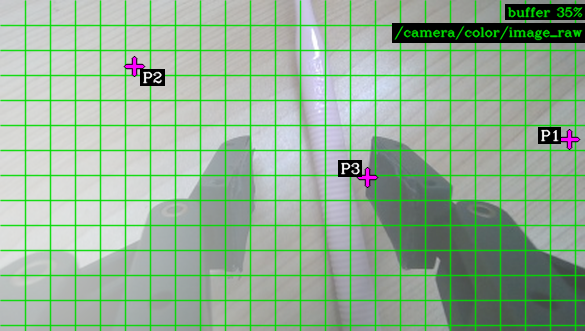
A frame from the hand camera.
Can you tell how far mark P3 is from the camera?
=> 11.1 centimeters.
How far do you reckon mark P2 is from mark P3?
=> 10.4 centimeters.
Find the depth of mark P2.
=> 12.3 centimeters.
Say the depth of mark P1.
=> 12.6 centimeters.
